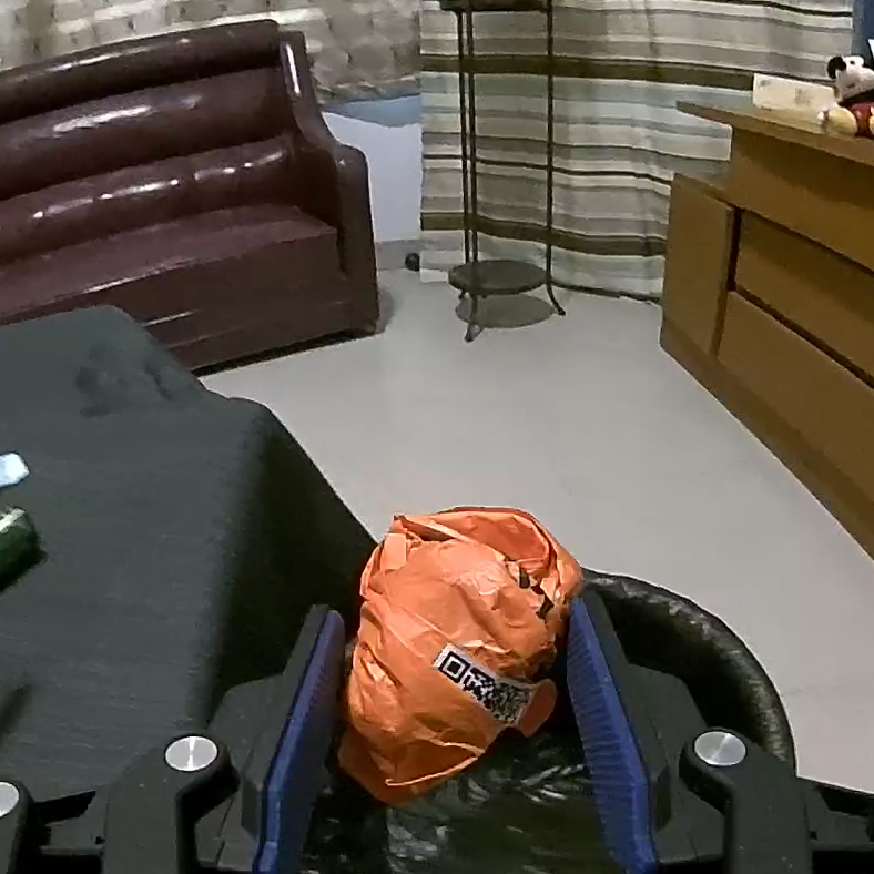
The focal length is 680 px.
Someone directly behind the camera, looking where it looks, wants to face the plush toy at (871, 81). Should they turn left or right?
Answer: right
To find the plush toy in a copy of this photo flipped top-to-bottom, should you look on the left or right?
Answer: right
